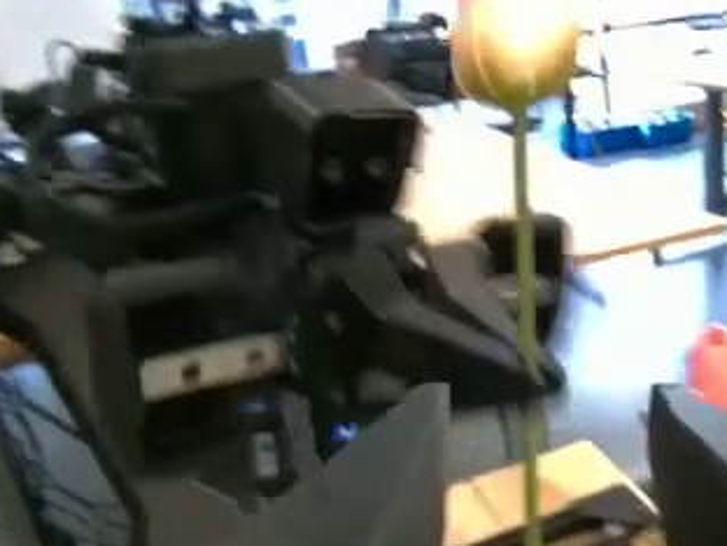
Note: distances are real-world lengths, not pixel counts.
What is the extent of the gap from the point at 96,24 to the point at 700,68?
2.884 metres

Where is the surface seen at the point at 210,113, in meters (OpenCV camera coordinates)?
(-0.057, -0.062, 0.309)

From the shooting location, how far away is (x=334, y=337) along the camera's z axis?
9.57 inches

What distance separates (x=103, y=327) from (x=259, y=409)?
0.067 metres

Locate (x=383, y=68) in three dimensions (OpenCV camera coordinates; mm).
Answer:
(119, -1067, 4040)

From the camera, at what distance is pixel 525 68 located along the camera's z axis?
194 millimetres

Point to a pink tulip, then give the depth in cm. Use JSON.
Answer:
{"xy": [518, 10], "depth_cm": 19.1}

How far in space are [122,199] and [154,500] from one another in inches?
10.35

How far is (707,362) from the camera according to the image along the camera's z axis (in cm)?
34.9

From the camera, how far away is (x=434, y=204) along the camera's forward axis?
195.5cm

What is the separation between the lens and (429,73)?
4.054 m

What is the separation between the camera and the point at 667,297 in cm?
306.5

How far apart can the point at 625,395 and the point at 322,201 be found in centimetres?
235.8

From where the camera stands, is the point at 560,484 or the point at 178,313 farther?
the point at 560,484

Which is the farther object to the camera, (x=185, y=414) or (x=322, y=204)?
(x=322, y=204)

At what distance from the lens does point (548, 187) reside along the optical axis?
1885 mm

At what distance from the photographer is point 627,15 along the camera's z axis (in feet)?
14.600

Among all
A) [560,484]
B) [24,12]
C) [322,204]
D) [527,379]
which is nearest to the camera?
[527,379]
